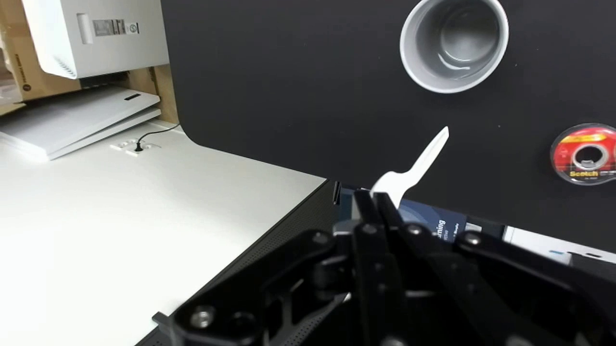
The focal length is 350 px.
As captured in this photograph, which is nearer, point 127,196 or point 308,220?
point 308,220

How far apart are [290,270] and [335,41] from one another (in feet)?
1.417

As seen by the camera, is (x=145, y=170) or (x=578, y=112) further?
(x=145, y=170)

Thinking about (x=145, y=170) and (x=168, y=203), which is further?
(x=145, y=170)

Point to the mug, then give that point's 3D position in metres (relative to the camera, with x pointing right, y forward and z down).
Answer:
(428, 48), at (0.123, 0.368, -0.131)

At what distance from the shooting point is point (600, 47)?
350mm

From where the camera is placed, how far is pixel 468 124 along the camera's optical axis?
438 mm

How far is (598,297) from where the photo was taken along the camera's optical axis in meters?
0.093

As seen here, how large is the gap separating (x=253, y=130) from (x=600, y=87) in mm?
467

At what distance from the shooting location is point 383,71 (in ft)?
1.520

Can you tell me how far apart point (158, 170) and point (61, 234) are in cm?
43.2

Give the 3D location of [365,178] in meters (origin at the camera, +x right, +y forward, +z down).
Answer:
(0.084, 0.539, 0.005)

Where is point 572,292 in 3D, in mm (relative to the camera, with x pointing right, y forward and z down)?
(70, 95, 32)

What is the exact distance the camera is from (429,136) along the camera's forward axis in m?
0.467

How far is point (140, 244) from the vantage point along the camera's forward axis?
1.096 meters

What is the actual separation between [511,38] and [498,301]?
1.269ft

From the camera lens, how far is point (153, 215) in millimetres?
1219

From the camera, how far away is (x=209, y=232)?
1160 millimetres

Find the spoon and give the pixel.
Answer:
(413, 171)
